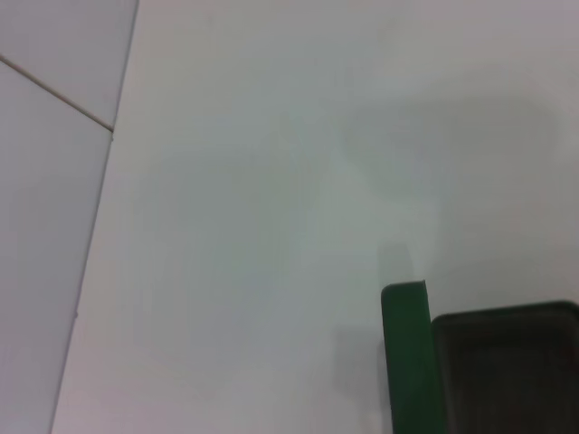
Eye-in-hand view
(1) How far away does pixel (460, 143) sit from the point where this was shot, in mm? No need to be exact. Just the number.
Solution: 295
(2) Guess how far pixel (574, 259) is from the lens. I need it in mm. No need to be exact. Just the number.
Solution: 249
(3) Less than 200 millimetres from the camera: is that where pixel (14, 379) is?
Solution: no
